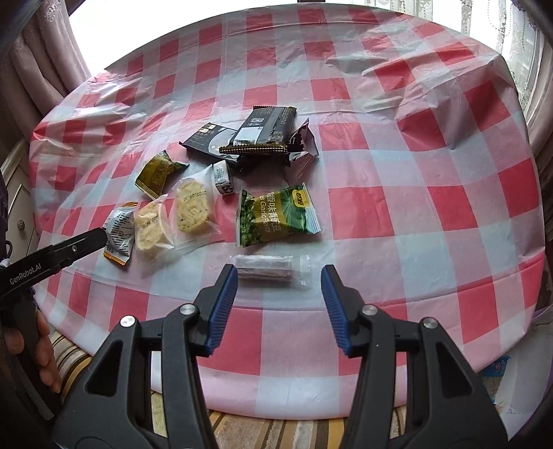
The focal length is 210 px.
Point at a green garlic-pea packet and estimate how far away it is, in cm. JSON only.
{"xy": [277, 215], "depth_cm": 17.6}
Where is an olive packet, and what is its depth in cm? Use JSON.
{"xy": [157, 172], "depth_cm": 22.5}
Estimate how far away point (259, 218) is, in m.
0.17
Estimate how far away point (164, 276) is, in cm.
17.4
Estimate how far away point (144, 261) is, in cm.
17.6
